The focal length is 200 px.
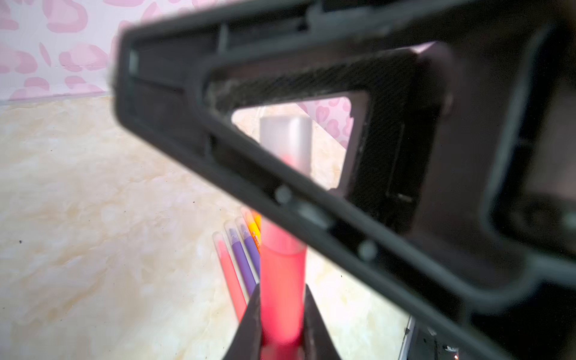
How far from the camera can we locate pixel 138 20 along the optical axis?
41.9cm

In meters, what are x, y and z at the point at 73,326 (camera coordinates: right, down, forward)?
(-0.225, 0.149, 0.219)

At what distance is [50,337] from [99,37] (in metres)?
0.47

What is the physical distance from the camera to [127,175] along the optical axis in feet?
1.12

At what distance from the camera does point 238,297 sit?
0.29 metres

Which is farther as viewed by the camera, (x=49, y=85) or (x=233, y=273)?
(x=49, y=85)

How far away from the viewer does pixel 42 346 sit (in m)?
0.20

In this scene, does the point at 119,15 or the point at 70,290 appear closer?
the point at 70,290

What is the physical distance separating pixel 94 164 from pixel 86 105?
0.15 m

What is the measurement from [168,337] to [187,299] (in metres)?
0.04

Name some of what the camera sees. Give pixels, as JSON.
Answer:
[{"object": "red pen", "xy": [282, 268]}, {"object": "clear cap", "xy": [285, 137]}]

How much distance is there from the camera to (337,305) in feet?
1.11

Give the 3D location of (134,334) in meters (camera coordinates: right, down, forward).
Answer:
(-0.168, 0.167, 0.232)

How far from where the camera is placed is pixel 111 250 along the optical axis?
0.891 feet

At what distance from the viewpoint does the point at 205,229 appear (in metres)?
0.34

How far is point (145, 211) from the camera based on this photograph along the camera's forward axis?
31.8cm

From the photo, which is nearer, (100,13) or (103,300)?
(103,300)

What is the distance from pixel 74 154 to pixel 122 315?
0.26 meters
